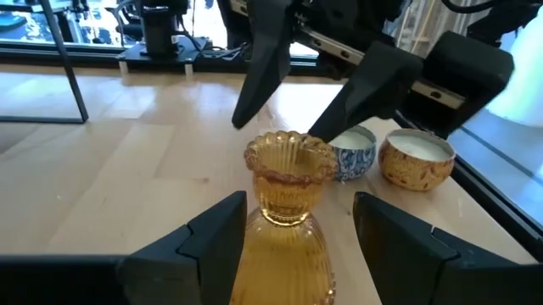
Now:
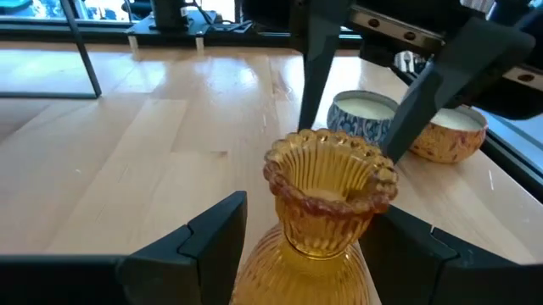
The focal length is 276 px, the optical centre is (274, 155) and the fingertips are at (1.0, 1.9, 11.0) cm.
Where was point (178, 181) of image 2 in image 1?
[159, 208]
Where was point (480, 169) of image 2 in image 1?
[450, 197]
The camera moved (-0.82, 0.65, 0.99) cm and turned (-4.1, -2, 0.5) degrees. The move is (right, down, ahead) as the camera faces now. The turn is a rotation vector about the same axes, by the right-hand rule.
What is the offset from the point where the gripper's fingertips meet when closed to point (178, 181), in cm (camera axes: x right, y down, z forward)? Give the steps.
Same point in image 1: (159, 208)
Lens distortion: small
Without the rotation = (159, 208) rotated by (4.1, 2, -0.5) degrees = (172, 188)
Disparity in y = 188 - 181 = 7 px, too small to triangulate
Depth: about 20.0 cm
Right of the camera = (x - centre x) * depth / focal length = (178 - 274) * 20.0 / 276 = -7.0 cm
Down from the camera = (y - centre y) * depth / focal length = (181 - 155) * 20.0 / 276 = 1.9 cm
Offset = (right, down, depth) - fingertips = (-7.0, 1.9, 20.0) - (1.0, 1.9, 11.0) = (-8.0, 0.0, 9.0) cm
Would the fingertips close on that exact spot? no
